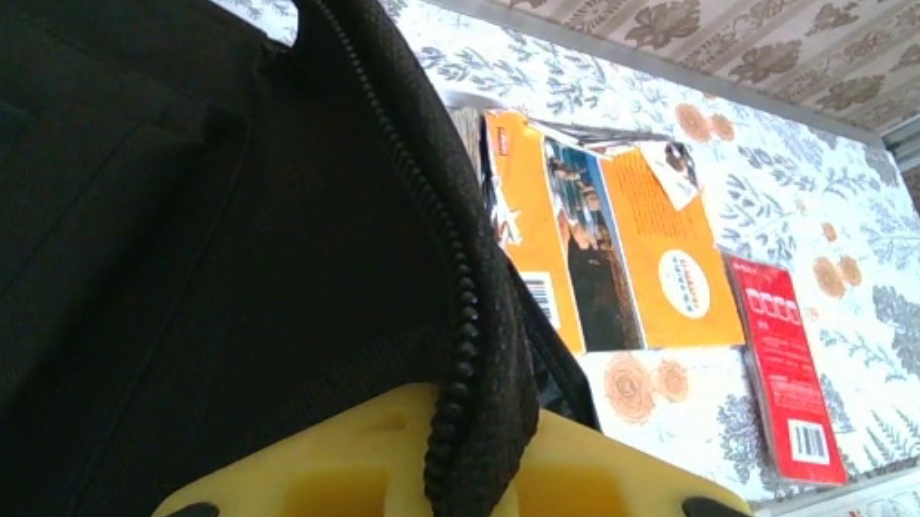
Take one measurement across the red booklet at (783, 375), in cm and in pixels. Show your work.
Physical size: about 16.1 cm
Endpoints: (751, 261), (814, 481)
Apparent size = sqrt((814 - 751)^2 + (481 - 261)^2) = 229 px
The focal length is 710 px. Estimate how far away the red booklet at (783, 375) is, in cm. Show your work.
Distance = focal length * physical size / apparent size = 710 * 16.1 / 229 = 49.9 cm
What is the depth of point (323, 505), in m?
0.073
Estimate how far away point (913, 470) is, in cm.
55.3
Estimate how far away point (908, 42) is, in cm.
68.3
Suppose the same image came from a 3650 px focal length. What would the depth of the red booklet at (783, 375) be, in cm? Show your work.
Distance = focal length * physical size / apparent size = 3650 * 16.1 / 229 = 256.6 cm
